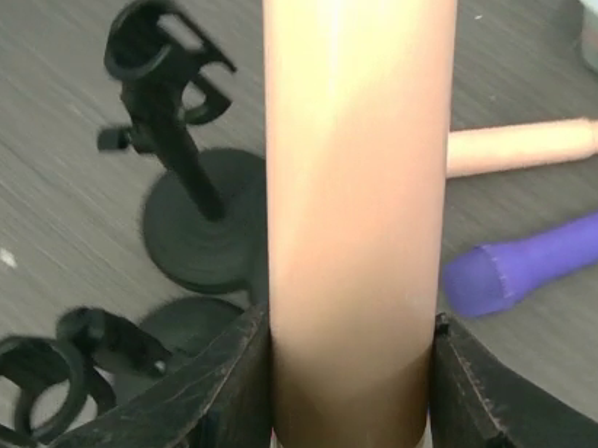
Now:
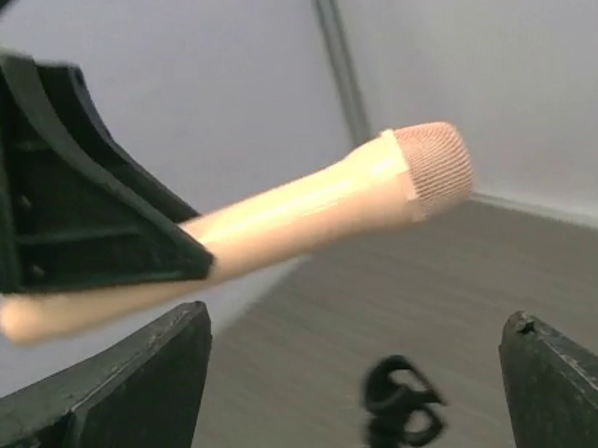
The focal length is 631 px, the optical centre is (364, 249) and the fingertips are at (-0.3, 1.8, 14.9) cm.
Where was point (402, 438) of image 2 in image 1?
[176, 110]
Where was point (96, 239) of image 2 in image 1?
out of view
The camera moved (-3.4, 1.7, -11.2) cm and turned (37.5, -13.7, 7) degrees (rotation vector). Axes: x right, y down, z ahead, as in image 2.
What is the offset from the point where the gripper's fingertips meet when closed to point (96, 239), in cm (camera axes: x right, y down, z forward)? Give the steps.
Same point in image 1: out of view, so can't triangulate
Estimated depth ≈ 27.4 cm
Right of the camera = (x - centre x) × depth / focal length = (96 - 364) × 27.4 / 631 = -11.6 cm
Down from the camera = (y - centre y) × depth / focal length = (239 - 249) × 27.4 / 631 = -0.4 cm
From the fingertips = (right, down, depth) - fingertips = (-11.6, -0.4, 27.4) - (-0.3, 1.8, 14.9) = (-11.3, -2.2, 12.5) cm
Would the fingertips close on that exact spot? no
